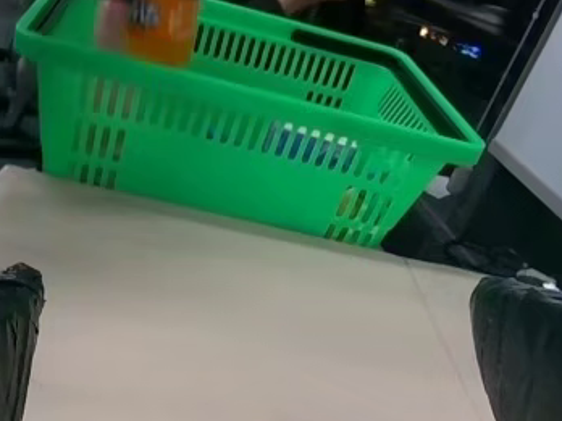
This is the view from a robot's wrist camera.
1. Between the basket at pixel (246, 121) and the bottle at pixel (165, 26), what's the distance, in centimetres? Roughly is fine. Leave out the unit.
10
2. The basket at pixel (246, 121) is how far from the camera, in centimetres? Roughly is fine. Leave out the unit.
54
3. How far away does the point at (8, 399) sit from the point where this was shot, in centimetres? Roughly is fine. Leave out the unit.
8
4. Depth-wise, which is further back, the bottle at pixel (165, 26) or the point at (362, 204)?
point at (362, 204)
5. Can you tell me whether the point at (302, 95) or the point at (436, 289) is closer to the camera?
point at (436, 289)
